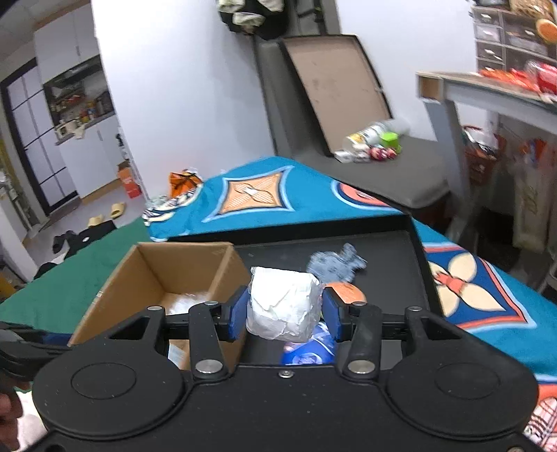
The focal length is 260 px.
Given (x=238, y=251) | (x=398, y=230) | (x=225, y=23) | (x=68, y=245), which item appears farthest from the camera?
(x=68, y=245)

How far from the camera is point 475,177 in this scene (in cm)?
47.3

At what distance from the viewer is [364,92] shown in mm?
833

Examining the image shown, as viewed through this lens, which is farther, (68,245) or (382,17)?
(68,245)

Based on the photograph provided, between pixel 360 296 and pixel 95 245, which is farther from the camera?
pixel 95 245

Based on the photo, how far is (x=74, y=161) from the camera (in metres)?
1.930

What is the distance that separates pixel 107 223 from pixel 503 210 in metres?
1.747

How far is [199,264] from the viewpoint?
305 millimetres

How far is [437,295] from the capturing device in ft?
0.801

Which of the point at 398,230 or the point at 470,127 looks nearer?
the point at 398,230

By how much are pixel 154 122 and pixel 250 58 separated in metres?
0.737

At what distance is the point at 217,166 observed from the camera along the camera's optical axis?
5.344 feet

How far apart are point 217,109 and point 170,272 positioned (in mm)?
1433

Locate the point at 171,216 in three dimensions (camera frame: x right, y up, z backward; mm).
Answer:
(-274, 30, -579)

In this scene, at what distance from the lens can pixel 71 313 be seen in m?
0.369

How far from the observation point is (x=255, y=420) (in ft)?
0.132

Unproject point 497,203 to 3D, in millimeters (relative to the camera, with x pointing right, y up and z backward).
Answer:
(675, 82, -624)

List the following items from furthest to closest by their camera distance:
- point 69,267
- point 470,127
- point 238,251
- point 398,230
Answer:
1. point 470,127
2. point 69,267
3. point 238,251
4. point 398,230

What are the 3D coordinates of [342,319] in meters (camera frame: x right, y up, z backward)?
(0.021, -0.035, -0.094)

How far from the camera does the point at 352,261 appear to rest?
338 millimetres

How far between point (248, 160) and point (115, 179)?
162.8 centimetres

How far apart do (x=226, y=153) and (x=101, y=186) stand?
168.1 cm

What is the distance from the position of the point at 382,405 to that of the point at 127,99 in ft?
5.397
